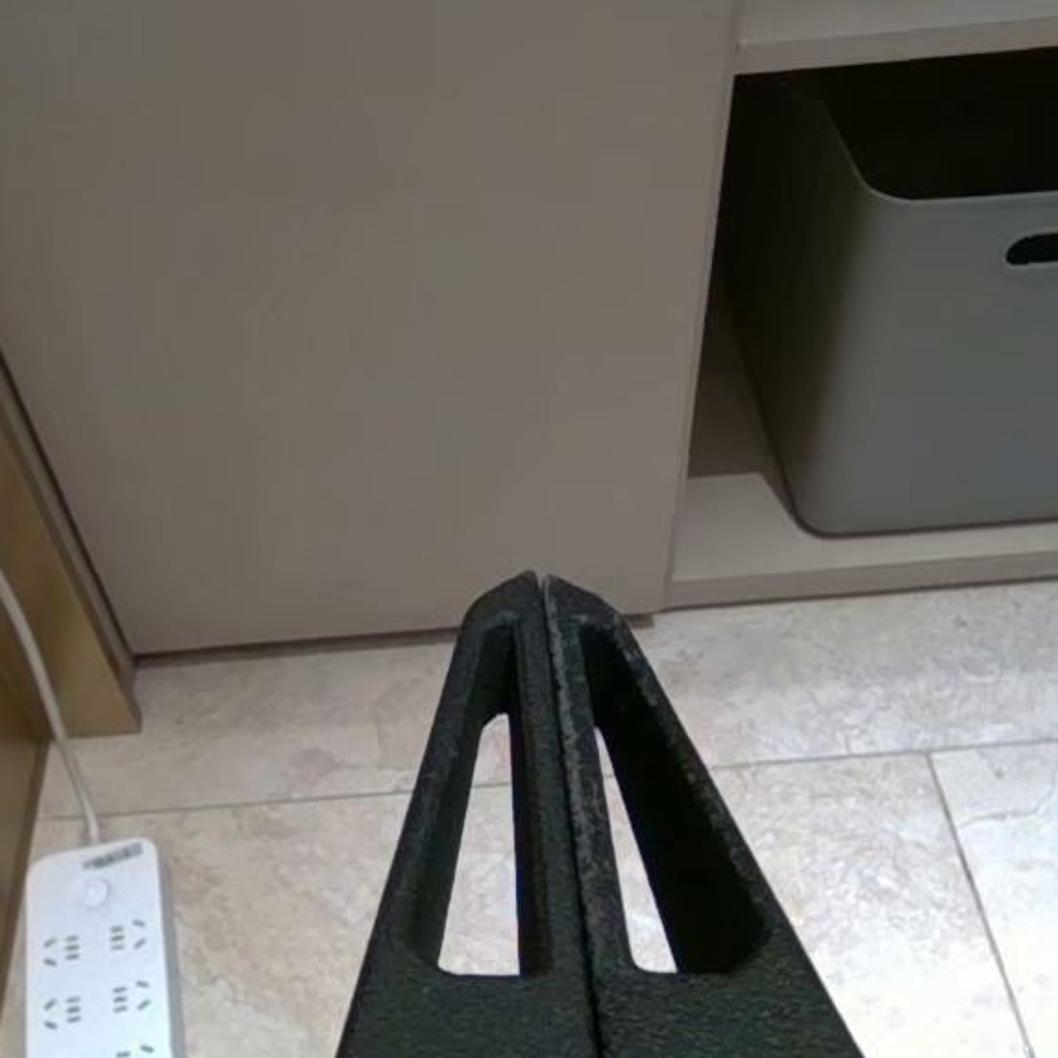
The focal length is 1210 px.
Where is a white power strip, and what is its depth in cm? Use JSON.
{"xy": [104, 992], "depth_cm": 75.6}
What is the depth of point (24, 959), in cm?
80.6
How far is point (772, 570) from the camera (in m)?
0.929
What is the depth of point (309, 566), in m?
0.866
